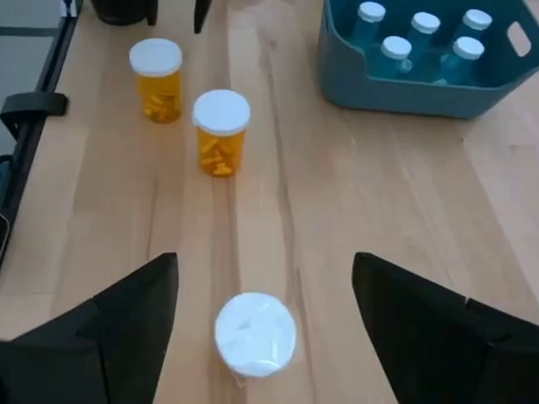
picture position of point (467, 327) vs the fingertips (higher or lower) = lower
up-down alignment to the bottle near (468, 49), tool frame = 0.07 meters up
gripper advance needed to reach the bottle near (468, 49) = 0.28 meters
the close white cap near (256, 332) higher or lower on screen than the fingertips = lower
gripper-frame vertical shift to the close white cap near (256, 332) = 0.08 meters down
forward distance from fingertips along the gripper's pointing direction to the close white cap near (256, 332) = 0.06 meters
